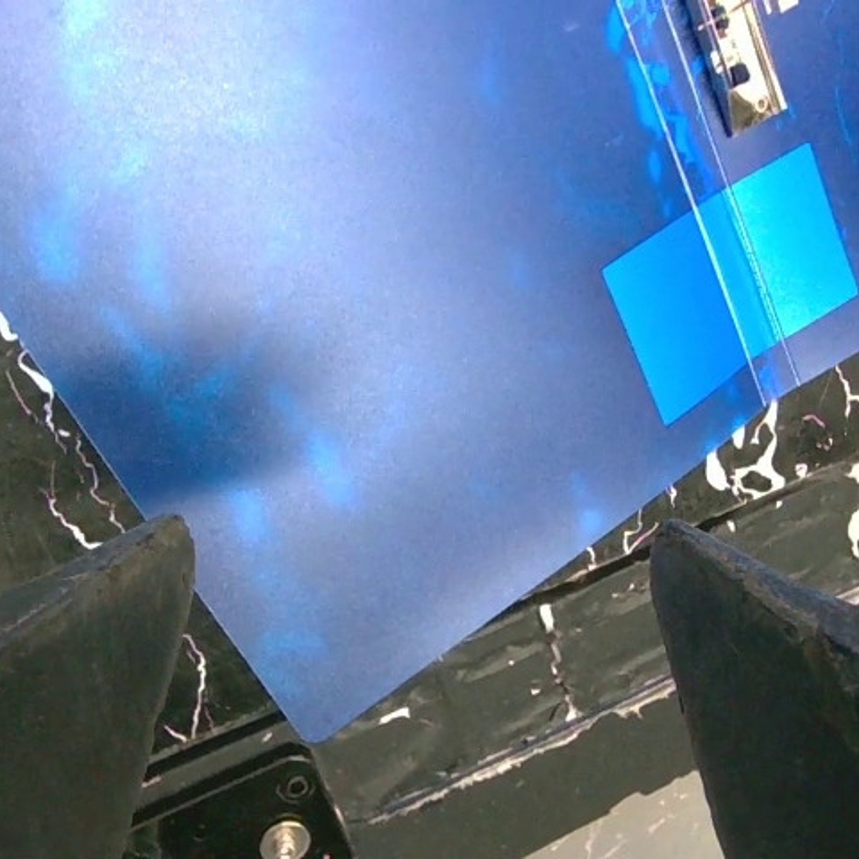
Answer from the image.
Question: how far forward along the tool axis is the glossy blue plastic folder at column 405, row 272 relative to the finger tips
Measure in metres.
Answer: Looks like 0.142 metres.

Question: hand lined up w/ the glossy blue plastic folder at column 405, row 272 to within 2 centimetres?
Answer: No

